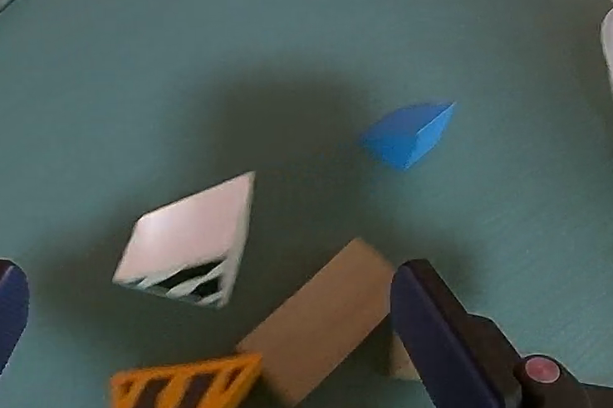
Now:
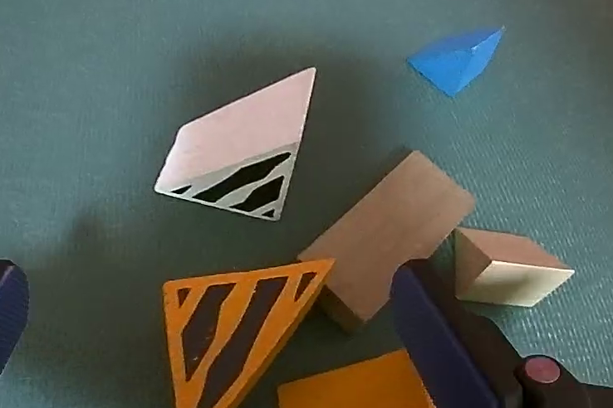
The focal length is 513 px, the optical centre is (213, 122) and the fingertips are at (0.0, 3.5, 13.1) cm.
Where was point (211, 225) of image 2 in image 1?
[160, 315]
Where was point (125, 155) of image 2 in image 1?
[87, 245]
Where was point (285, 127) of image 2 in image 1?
[225, 228]
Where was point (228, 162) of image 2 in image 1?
[177, 258]
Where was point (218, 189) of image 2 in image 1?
[167, 283]
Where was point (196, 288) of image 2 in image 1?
[139, 381]
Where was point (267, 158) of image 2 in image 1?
[204, 262]
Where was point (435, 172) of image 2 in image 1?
[372, 261]
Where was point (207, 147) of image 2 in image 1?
[160, 240]
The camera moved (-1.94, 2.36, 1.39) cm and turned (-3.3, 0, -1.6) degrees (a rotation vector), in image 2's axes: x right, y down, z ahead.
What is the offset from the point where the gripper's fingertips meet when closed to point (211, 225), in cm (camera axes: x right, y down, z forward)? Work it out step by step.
Match in image 1: (160, 315)
Lens distortion: small
With the camera's turn undone = (160, 315) rotated by (3.3, 0, 1.6) degrees = (156, 280)
Disparity in x = 156 - 211 = -55 px
Pixels from centre = 156 - 213 = -57 px
Depth = (focal length · move right - pixels from centre · move ahead) / disparity = (513 · (-1.94) - (-57) · 1.39) / (-55) = (-995.22 - (-79.23)) / (-55) = -915.99 / (-55) = 16.7 cm
Right of the camera = (x - centre x) · depth / focal length = (211 - 213) · 16.7 / 513 = -0.1 cm
Down from the camera = (y - centre y) · depth / focal length = (225 - 122) · 16.7 / 513 = 3.4 cm
Offset = (right, down, depth) - fingertips = (-0.1, 3.4, 16.7) - (0.0, 3.5, 13.1) = (-0.1, -0.1, 3.6) cm
If I closed now, would that point be between the fingertips? no
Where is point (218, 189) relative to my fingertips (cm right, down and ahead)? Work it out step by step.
Match in image 1: (167, 283)
Lens distortion: too large to triangulate
Depth by eye ≈ 15.4 cm
Right of the camera = (x - centre x) · depth / focal length = (218 - 213) · 15.4 / 513 = 0.2 cm
Down from the camera = (y - centre y) · depth / focal length = (189 - 122) · 15.4 / 513 = 2.0 cm
Offset = (right, down, depth) - fingertips = (0.2, 2.0, 15.4) - (0.0, 3.5, 13.1) = (0.2, -1.5, 2.3) cm
If I closed now, would that point be between the fingertips? no
